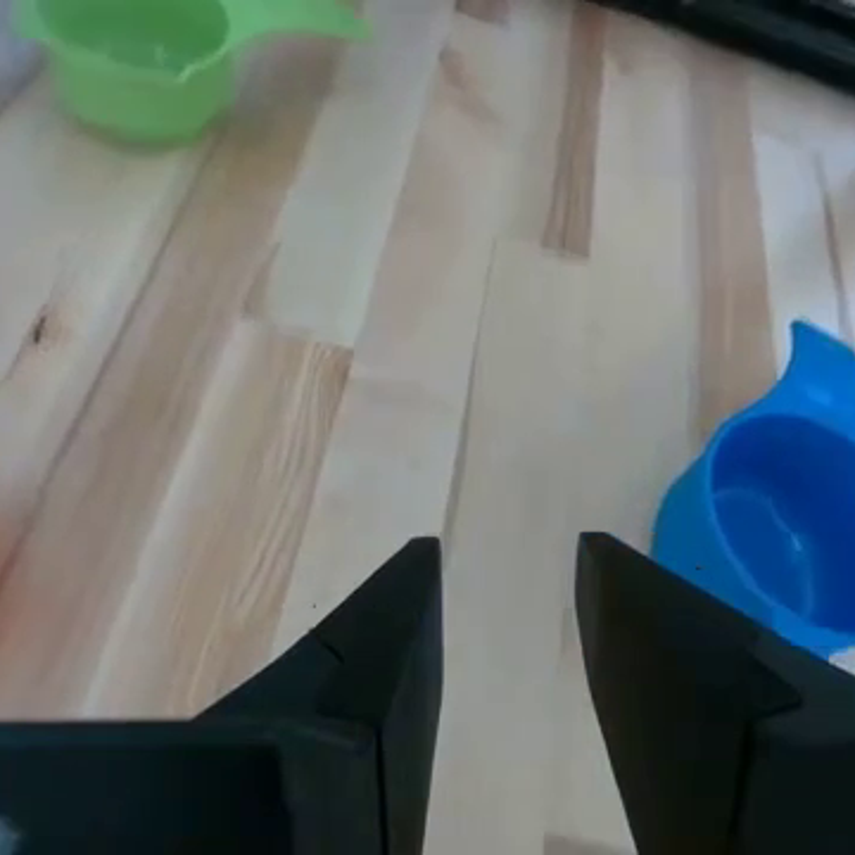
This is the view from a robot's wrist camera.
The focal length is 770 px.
Q: Name the horizontal side of the gripper, as seen in the picture, where the green cup is.
A: left
Q: If we drive the gripper forward 9.7 centimeters, do the fingertips stop short of the point where they'd be even with the green cup? True or false?
A: True
Q: Should the gripper go up or down in the frame to approach the green cup?
A: up
